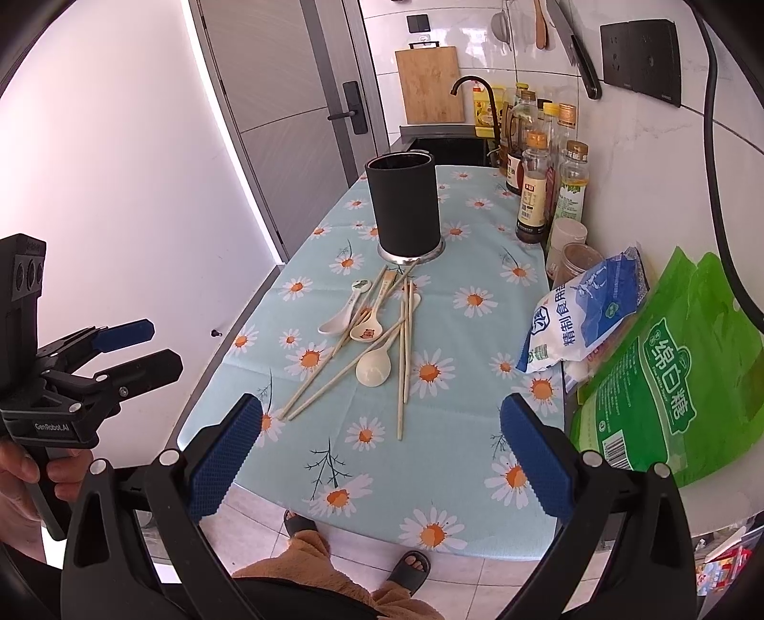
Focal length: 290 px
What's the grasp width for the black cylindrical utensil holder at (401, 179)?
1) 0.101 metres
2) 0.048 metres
1) 0.101 metres
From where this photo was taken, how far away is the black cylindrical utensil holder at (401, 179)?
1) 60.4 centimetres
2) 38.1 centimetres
2) 38.1 centimetres
